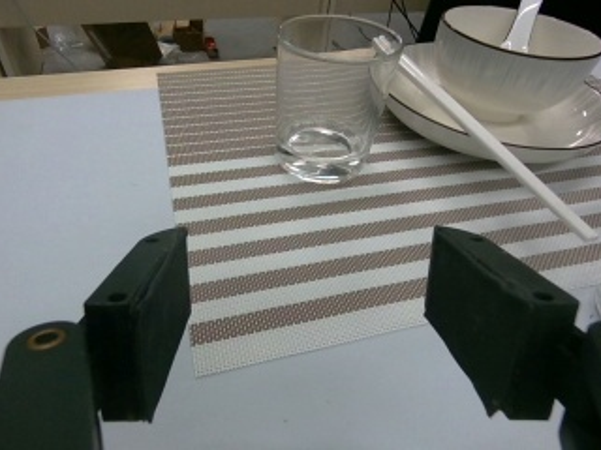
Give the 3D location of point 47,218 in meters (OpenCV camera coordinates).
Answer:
(-0.144, -0.004, 0.223)

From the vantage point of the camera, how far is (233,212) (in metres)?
0.24

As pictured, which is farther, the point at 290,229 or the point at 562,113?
the point at 562,113

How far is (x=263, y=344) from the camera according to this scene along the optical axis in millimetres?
183

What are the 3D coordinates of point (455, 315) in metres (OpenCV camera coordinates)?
(0.035, 0.020, 0.093)

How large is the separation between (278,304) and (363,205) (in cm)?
9.4

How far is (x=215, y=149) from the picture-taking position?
0.29 meters

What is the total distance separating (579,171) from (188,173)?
11.20 inches

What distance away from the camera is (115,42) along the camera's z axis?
1.68 m

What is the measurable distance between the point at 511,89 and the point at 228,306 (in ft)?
0.80

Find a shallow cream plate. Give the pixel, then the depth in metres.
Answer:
[573,117], 0.345 metres

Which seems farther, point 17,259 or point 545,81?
point 545,81

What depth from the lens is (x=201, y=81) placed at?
0.36 meters

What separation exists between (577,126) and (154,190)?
32.7 centimetres

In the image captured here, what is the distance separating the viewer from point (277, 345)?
0.18 metres

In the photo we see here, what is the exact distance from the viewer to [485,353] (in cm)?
8.2

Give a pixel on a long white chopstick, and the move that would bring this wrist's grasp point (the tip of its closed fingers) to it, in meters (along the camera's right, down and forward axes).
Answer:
(489,141), offset (0.113, -0.059, 0.142)

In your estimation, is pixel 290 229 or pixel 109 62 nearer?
pixel 290 229

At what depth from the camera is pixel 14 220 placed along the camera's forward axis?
0.22 m
